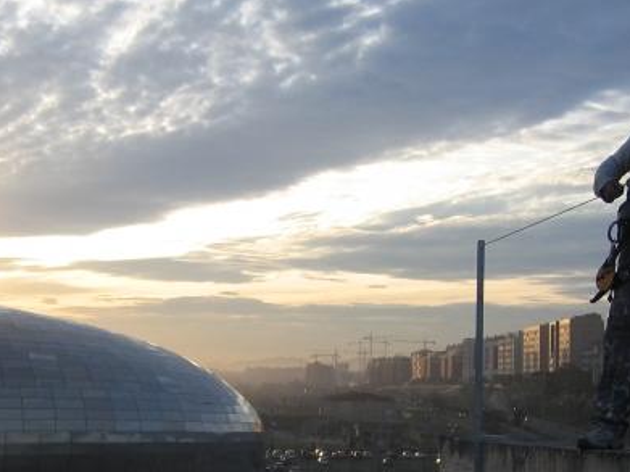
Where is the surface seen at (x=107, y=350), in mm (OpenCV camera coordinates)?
(-10514, 5797, 55147)

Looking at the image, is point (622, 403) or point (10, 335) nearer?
point (622, 403)

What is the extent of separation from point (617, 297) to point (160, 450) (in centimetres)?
4657

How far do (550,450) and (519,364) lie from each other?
12.9m

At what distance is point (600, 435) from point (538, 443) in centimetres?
62

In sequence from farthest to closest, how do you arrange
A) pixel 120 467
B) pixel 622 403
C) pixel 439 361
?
pixel 439 361 → pixel 120 467 → pixel 622 403

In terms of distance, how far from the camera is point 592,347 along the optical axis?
12609 millimetres

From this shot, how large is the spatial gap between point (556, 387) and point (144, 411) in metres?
38.3

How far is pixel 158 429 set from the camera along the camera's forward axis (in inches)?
2046

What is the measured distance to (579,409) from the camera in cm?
1201

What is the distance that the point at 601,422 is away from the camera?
684 centimetres

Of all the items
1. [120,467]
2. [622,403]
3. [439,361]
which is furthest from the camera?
[439,361]

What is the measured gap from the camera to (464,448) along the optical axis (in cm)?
783

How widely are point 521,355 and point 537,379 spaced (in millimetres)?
1167

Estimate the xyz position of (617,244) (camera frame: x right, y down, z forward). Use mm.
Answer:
(1992, 58, 7253)

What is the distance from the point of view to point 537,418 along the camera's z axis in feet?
46.1

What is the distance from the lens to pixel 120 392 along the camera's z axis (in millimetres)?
52105

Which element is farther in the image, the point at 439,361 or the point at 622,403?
the point at 439,361

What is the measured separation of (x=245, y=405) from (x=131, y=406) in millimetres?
9902

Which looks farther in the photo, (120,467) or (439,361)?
(439,361)

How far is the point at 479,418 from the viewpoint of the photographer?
25.9 feet

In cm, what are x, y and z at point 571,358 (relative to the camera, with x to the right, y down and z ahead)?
(376, 180, 1605)

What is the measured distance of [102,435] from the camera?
163ft
